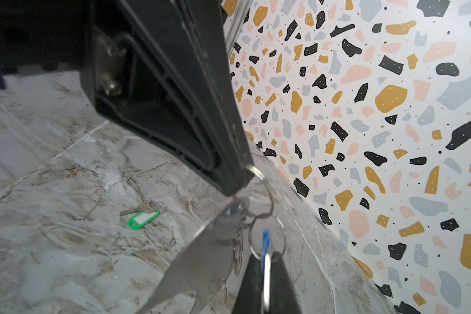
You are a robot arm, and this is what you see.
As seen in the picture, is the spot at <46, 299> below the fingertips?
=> yes
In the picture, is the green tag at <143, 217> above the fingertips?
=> yes
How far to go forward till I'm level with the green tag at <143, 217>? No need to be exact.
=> 0.19 m
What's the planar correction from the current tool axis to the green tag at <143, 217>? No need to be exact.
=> left 0.19 m, down 0.16 m
